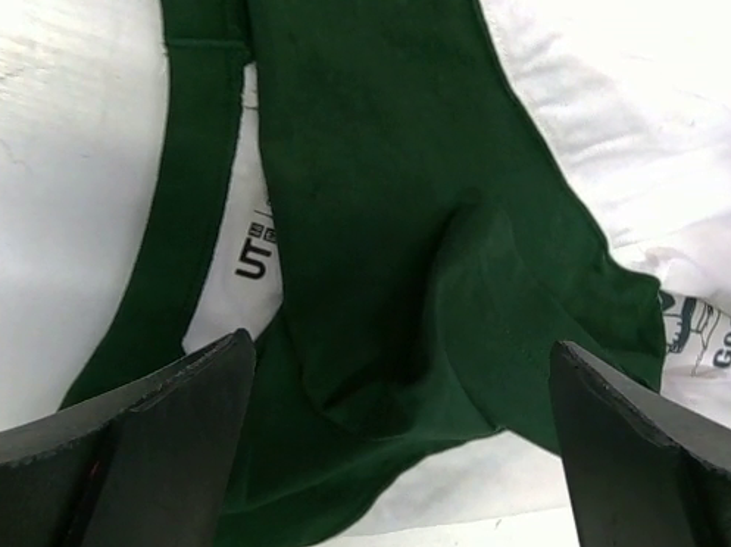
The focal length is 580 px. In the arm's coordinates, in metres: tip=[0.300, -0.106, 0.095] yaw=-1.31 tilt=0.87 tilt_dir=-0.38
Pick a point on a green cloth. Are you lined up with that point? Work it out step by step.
Green cloth: at (440, 247)
Spot straight below the gripper: (293, 294)
Gap right in the image ≈ 0.063 m
Gap up in the image ≈ 0.012 m
Image right, in the arm's axes = (cos(yaw), sin(yaw)) = (cos(-1.31), sin(-1.31)) = (0.258, -0.966)
Image up, in the arm's axes = (-sin(yaw), cos(yaw)) = (0.966, 0.258)
Move = gap right · image right + gap up · image up = 0.063 · (0.258, -0.966) + 0.012 · (0.966, 0.258) = (0.028, -0.058) m
New position = tip + move = (0.300, -0.106) + (0.028, -0.058) = (0.328, -0.164) m
Length of the move = √(0.028² + (-0.058)²) = 0.064 m
Lined up (within 0.02 m)? 0.064 ≥ 0.02, so no
